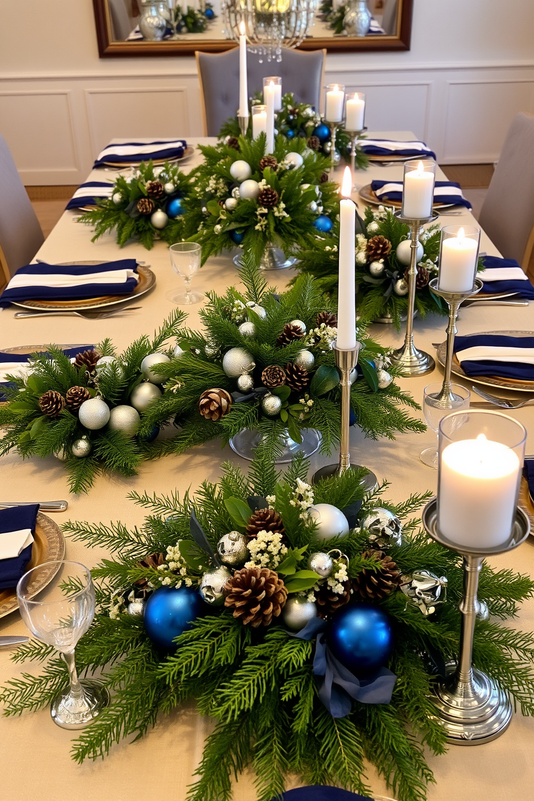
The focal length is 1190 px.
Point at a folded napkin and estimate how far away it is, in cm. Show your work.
Location: (438, 192)
Endpoints: (371, 187), (468, 201)
Span in pixels = √((468 - 371)² + (201 - 187)²) = 98 px
Real span ≈ 23.0 cm
Distance from the camera = focal length × real span / span in pixels = 1190 × 23.0 / 98 = 279.3 cm
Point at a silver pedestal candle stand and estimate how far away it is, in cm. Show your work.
Location: (408, 349)
Endpoints: (412, 375), (415, 219)
Span in pixels = √((415 - 412)² + (375 - 219)²) = 156 px
Real span ≈ 26.2 cm
Distance from the camera = focal length × real span / span in pixels = 1190 × 26.2 / 156 = 199.9 cm
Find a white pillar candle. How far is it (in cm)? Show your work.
Location: (346, 267)
Endpoints: (346, 167), (346, 349)
Span in pixels = 349 - 167 = 182 px
Real span ≈ 23.0 cm
Distance from the camera = focal length × real span / span in pixels = 1190 × 23.0 / 182 = 150.4 cm
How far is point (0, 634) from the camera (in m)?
1.483
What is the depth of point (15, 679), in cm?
141.7
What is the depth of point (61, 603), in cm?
134.4
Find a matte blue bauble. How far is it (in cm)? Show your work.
Location: (360, 638)
Endpoints: (353, 603), (367, 672)
Span in pixels = √((367 - 353)² + (672 - 603)²) = 70 px
Real span ≈ 7.8 cm
Distance from the camera = focal length × real span / span in pixels = 1190 × 7.8 / 70 = 132.6 cm
